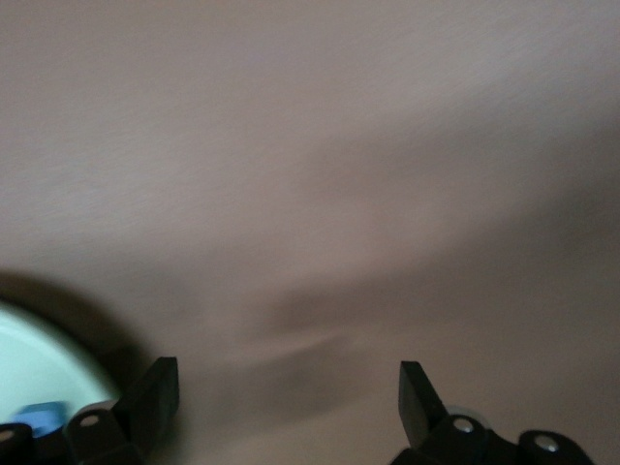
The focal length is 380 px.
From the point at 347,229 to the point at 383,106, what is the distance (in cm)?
6.3

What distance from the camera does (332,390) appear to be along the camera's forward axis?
0.690 ft

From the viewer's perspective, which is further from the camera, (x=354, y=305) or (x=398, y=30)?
(x=354, y=305)

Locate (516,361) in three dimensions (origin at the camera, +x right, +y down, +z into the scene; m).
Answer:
(0.113, 0.070, 0.207)

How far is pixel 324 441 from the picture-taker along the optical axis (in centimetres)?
21.6

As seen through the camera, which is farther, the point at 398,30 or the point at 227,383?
the point at 227,383

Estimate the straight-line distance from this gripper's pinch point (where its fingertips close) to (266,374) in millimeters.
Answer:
48

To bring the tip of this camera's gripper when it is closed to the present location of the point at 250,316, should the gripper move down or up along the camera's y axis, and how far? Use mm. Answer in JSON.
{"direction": "up", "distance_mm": 19}

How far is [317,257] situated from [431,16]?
0.417 feet

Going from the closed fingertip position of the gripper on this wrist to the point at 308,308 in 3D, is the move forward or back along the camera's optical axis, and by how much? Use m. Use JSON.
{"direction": "forward", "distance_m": 0.037}

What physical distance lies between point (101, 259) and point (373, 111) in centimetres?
15.8

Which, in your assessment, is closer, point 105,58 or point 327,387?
point 105,58

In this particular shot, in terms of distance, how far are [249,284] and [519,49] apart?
17.6 cm

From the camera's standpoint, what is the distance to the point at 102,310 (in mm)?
200

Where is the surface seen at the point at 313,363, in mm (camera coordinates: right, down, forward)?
(0, 70, 207)

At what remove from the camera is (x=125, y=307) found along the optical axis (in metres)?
0.200

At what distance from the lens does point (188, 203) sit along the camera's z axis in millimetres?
190

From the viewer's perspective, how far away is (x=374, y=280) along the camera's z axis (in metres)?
0.198

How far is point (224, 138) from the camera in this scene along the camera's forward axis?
0.605ft

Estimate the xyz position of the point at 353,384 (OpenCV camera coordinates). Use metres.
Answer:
(0.022, 0.082, 0.209)

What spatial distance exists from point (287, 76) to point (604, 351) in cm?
22.5

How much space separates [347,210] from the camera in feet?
0.628

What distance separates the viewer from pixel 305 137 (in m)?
0.184

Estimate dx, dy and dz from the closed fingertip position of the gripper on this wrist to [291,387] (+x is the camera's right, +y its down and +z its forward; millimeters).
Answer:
(-2, 22, 45)

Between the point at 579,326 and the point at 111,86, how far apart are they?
27.3 cm
